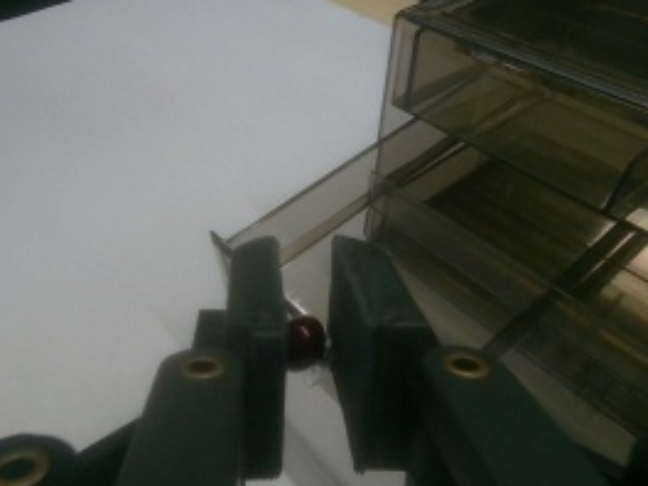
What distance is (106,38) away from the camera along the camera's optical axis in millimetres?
400

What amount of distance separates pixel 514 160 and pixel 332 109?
0.591 feet

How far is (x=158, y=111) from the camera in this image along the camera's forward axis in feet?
1.073

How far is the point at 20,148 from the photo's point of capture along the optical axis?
0.295m

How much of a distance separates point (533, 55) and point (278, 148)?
168 mm

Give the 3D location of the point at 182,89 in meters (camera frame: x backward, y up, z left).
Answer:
(-0.347, 0.102, 0.095)

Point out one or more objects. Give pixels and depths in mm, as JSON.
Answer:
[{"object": "pulled-out drawer", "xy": [472, 308], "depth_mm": 217}, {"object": "small dark-red round knob", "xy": [305, 339], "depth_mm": 97}]

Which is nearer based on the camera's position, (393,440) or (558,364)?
(393,440)

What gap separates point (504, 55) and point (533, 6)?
6.9 cm

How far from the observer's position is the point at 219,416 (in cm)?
5.9

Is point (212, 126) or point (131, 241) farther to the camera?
point (212, 126)

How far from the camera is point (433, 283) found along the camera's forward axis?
0.228 meters

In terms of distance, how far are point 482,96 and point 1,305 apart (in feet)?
0.673

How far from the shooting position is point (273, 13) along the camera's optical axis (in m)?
0.436

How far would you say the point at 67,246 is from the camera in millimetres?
241

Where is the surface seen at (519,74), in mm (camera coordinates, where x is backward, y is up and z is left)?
(-158, 48, -54)

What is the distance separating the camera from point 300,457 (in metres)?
0.178

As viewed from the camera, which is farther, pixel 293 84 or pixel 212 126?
pixel 293 84
